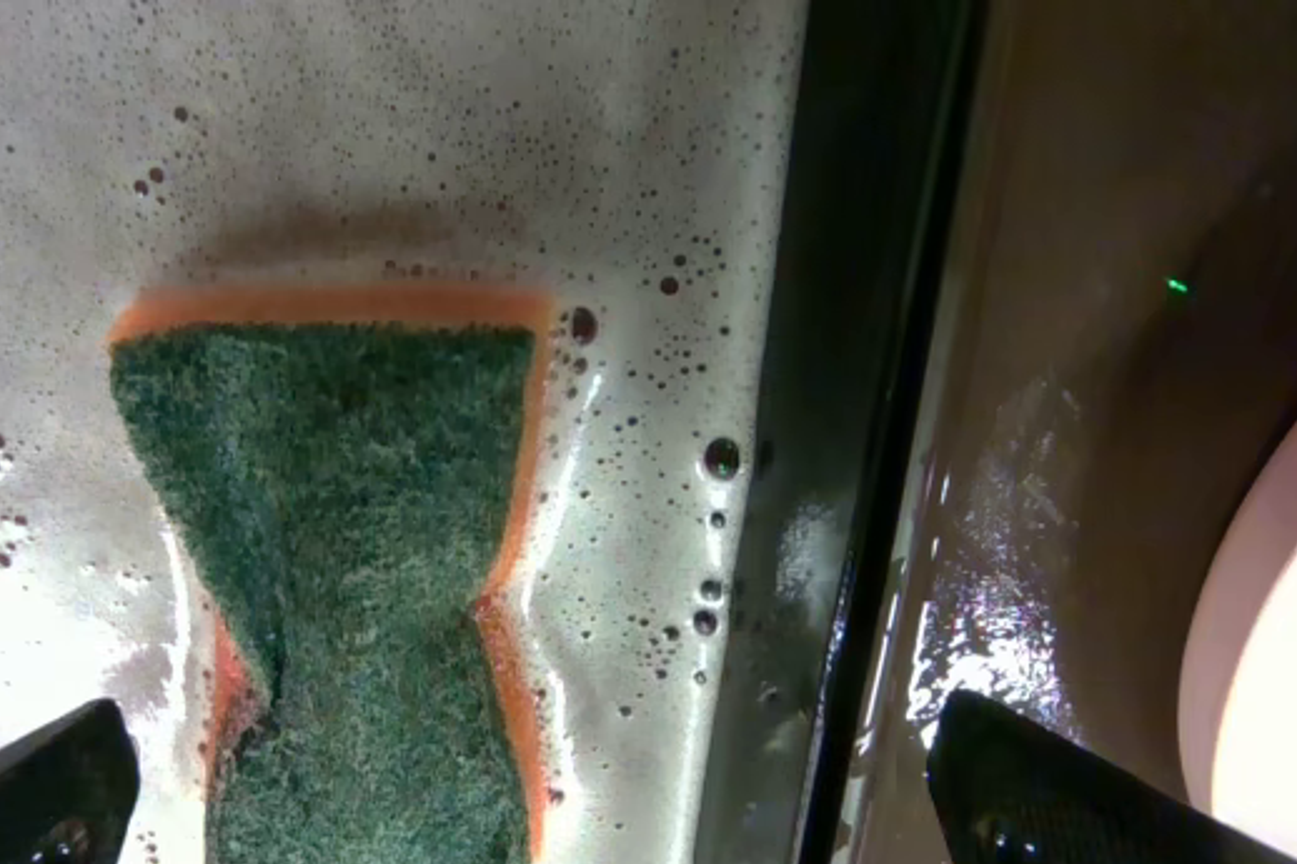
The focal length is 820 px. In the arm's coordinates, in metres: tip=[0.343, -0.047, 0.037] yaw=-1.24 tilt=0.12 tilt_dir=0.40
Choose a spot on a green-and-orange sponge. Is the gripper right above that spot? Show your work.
Green-and-orange sponge: at (361, 574)
Spot straight below the gripper: (534, 612)
Offset right in the image ≈ -0.021 m
Offset up in the image ≈ 0.015 m
Image right, in the arm's axes = (cos(yaw), sin(yaw)) = (cos(-1.24), sin(-1.24)) = (0.325, -0.946)
Image up, in the arm's axes = (-sin(yaw), cos(yaw)) = (0.946, 0.325)
Move = offset right × image right + offset up × image up = -0.021 × (0.325, -0.946) + 0.015 × (0.946, 0.325) = (0.007, 0.025) m
Goal = tip + move = (0.343, -0.047) + (0.007, 0.025) = (0.350, -0.022) m
Distance to move = √(0.007² + 0.025²) = 0.026 m
Lined up (within 0.02 m)? 0.026 ≥ 0.02, so no
